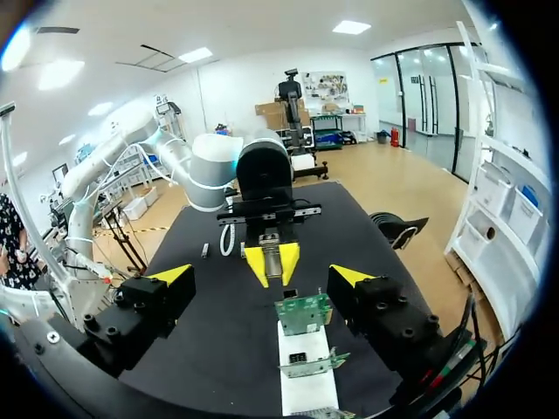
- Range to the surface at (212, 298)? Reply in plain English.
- The surface at (212, 298) lies at roughly 0.350 m from the camera.
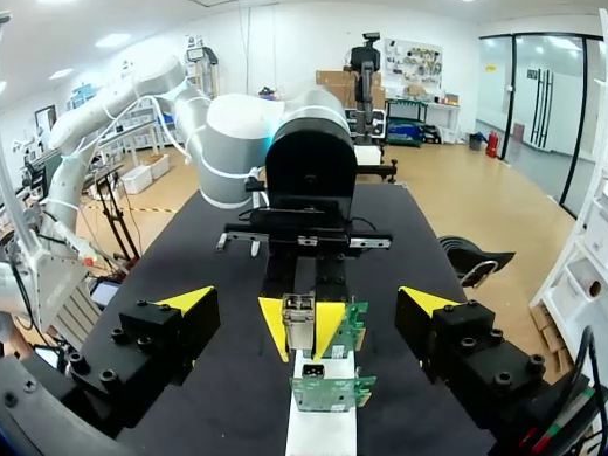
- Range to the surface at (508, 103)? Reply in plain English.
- The surface at (508, 103) lies at roughly 2.680 m from the camera.
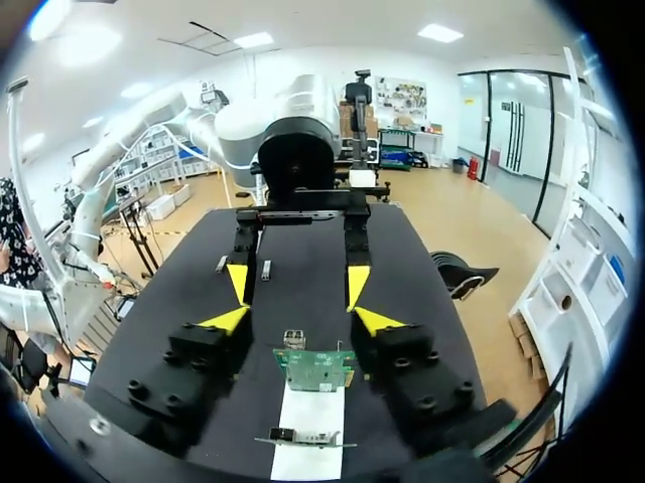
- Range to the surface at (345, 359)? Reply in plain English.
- The surface at (345, 359) lies at roughly 0.148 m from the camera.
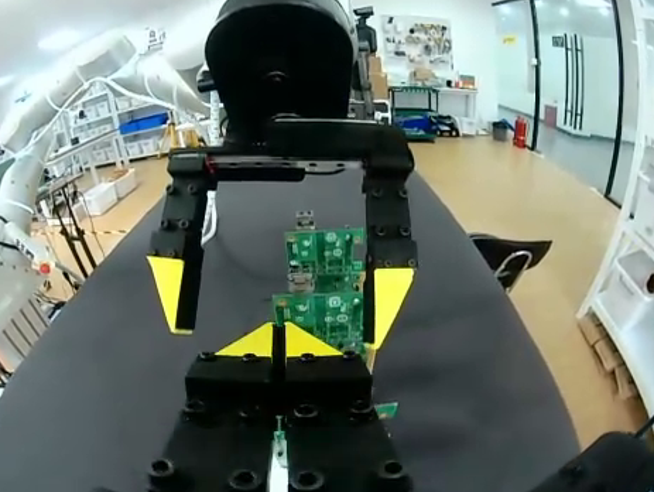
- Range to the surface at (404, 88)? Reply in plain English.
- The surface at (404, 88) lies at roughly 3.547 m from the camera.
